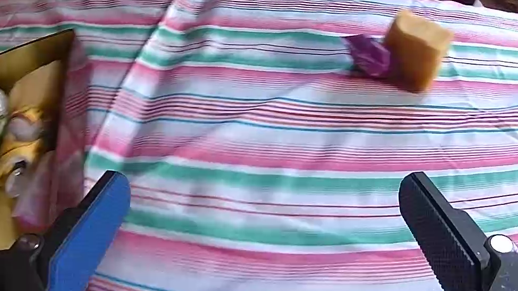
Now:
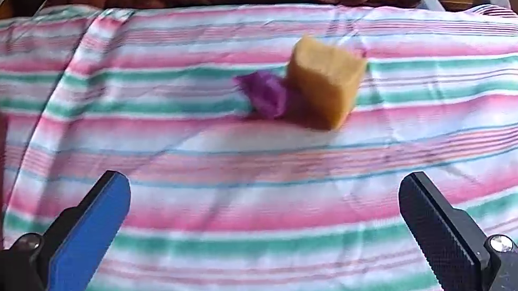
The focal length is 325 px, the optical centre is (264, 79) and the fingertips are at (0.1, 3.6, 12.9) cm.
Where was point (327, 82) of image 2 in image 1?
[425, 45]
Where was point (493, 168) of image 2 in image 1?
out of view
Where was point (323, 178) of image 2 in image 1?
[417, 130]
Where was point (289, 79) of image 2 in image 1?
[388, 45]
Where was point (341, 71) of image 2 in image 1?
[434, 39]
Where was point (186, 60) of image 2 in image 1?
[285, 24]
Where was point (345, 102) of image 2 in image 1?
[434, 68]
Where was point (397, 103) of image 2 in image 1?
[470, 78]
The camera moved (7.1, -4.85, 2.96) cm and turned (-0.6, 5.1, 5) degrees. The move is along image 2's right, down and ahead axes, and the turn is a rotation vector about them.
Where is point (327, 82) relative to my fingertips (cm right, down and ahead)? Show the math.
In image 1: (425, 45)
Lens distortion: too large to triangulate
Estimated depth ~ 26.1 cm
Right of the camera = (x - centre x) * depth / focal length = (327 - 264) * 26.1 / 325 = 5.1 cm
Down from the camera = (y - centre y) * depth / focal length = (82 - 79) * 26.1 / 325 = 0.2 cm
Offset = (right, down, depth) - fingertips = (5.1, 0.2, 26.1) - (0.1, 3.6, 12.9) = (5.0, -3.4, 13.2) cm
Would the fingertips close on that exact spot? no
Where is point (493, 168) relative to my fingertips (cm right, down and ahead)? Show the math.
In image 1: out of view, so can't triangulate
Estimated depth ~ 24.6 cm
Right of the camera ~ 22.0 cm
Down from the camera ~ 8.6 cm
Offset = (right, down, depth) - fingertips = (22.0, 8.6, 24.6) - (0.1, 3.6, 12.9) = (21.9, 5.0, 11.7) cm
Would the fingertips close on that exact spot? no
